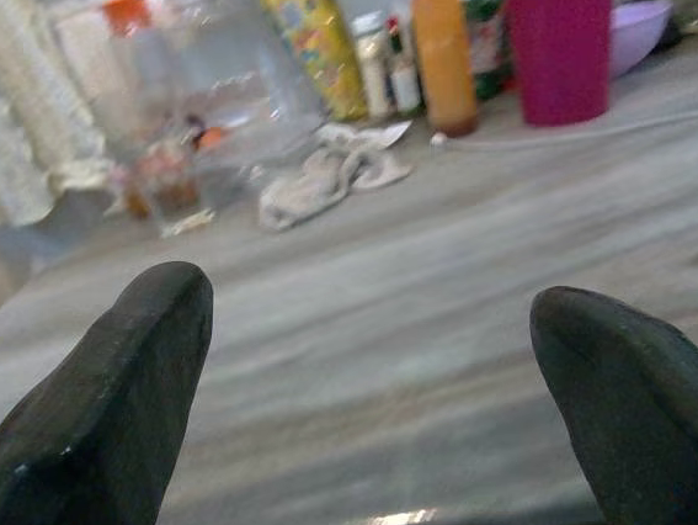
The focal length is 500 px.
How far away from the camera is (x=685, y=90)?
507mm

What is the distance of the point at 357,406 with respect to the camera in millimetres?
249

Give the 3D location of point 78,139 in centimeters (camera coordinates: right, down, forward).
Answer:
(-42.5, -19.2, 77.1)

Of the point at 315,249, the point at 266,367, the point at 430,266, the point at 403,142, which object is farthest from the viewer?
the point at 403,142

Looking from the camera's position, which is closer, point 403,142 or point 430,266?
point 430,266

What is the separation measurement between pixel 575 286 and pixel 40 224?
36.04 inches

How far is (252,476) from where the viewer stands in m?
0.228

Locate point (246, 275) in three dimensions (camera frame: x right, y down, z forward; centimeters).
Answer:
(-8.3, 1.1, 40.6)

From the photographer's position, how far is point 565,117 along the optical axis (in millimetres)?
507

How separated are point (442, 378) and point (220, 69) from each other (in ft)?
2.123

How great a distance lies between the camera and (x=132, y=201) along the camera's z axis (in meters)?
0.591

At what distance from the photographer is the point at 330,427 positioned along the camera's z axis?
0.793 ft

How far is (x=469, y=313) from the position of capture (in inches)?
11.38

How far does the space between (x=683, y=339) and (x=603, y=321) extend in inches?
0.43

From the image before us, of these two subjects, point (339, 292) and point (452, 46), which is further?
point (452, 46)

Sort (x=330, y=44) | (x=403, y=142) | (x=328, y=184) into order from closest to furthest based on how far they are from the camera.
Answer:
(x=328, y=184), (x=403, y=142), (x=330, y=44)

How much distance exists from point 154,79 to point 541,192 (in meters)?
0.601

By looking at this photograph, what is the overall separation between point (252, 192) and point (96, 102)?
393 millimetres

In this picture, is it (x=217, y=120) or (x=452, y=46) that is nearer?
(x=452, y=46)

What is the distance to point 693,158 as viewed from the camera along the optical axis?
14.92 inches

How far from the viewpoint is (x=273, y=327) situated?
1.082ft

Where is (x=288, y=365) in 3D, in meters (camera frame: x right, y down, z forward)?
(-0.035, 0.060, 0.291)
